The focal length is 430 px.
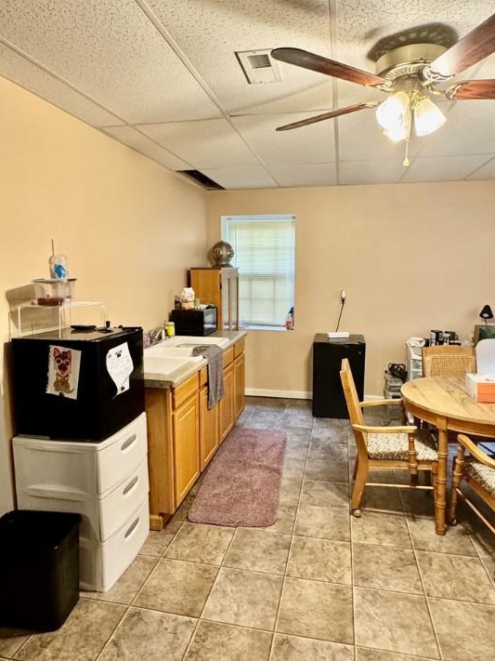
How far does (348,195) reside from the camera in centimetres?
479

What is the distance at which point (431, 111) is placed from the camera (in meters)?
1.86

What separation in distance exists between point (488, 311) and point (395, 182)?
5.48 feet

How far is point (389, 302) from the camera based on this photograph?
483 centimetres

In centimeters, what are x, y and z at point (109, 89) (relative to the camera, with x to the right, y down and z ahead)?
(-72, -125, 224)

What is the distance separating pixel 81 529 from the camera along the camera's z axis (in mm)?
2079

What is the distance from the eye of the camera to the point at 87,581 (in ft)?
6.92

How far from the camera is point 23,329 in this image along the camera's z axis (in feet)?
7.35

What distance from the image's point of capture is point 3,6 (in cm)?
155

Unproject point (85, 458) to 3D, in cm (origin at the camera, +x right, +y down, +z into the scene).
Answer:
(-77, 61, 203)

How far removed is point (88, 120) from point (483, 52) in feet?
7.23

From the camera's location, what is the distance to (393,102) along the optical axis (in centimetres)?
180

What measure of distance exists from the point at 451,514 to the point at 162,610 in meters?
1.78

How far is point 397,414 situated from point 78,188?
3.77m

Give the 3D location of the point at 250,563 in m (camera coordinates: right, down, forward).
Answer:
(0.01, 1.27, 2.31)

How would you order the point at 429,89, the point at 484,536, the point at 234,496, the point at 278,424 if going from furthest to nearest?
the point at 278,424
the point at 234,496
the point at 484,536
the point at 429,89

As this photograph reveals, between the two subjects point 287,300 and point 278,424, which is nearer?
point 278,424

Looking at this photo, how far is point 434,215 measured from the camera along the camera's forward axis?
15.2ft

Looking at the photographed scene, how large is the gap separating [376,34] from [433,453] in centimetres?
225

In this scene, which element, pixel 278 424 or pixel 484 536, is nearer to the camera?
pixel 484 536

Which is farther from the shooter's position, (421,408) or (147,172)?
(147,172)

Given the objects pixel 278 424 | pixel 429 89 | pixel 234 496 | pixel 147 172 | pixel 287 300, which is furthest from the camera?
pixel 287 300

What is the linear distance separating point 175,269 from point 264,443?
74.3 inches
